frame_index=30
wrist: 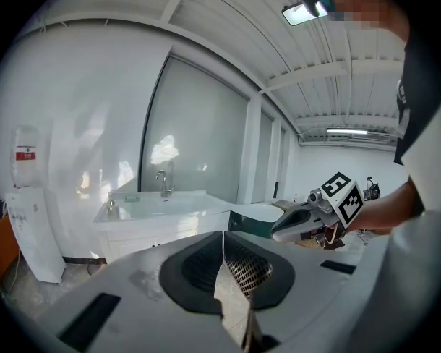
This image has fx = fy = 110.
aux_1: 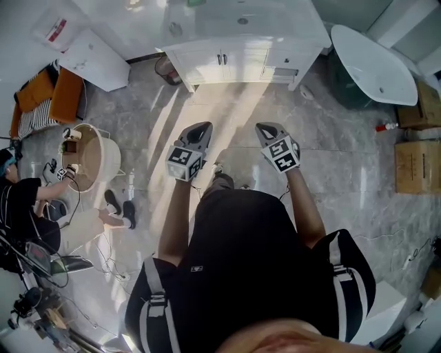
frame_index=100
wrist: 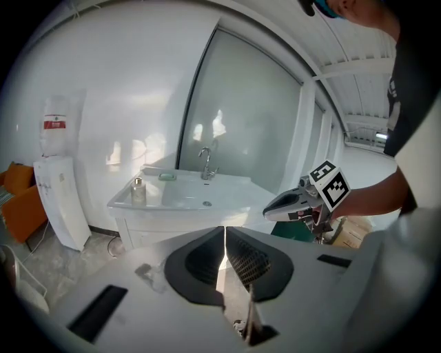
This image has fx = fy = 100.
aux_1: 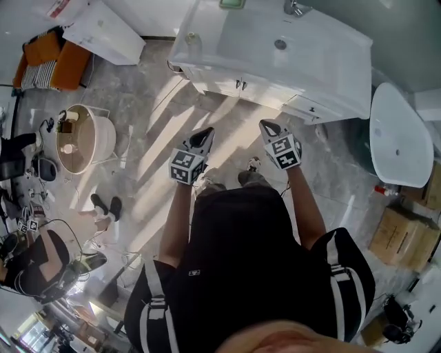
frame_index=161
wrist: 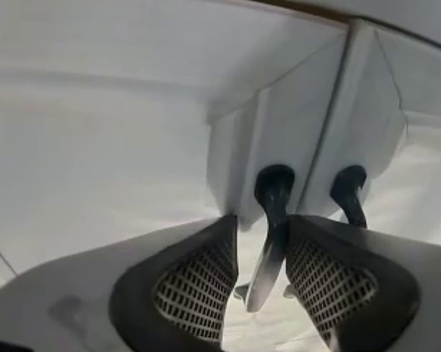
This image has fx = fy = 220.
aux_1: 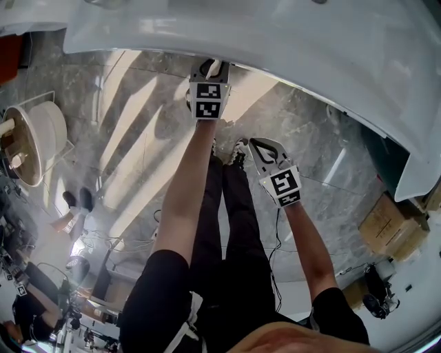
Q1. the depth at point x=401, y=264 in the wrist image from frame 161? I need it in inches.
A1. 2.2 inches.

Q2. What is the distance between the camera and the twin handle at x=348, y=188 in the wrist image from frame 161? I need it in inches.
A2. 4.2 inches.

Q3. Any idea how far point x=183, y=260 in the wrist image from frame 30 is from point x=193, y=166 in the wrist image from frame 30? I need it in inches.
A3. 53.1 inches.

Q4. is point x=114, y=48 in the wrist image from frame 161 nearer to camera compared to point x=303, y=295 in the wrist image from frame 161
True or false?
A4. True.

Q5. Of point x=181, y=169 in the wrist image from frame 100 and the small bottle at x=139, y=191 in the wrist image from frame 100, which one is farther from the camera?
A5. Point x=181, y=169 in the wrist image from frame 100.

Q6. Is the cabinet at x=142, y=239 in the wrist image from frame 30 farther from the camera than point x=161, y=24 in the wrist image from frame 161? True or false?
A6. True.

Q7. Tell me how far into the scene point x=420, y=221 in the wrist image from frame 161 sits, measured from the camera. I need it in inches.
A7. 5.3 inches.

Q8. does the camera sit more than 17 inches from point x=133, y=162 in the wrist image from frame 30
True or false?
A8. True.

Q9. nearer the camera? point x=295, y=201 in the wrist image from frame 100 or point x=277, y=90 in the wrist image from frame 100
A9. Point x=295, y=201 in the wrist image from frame 100.

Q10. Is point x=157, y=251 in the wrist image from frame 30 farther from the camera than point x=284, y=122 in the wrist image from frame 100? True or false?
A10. False.

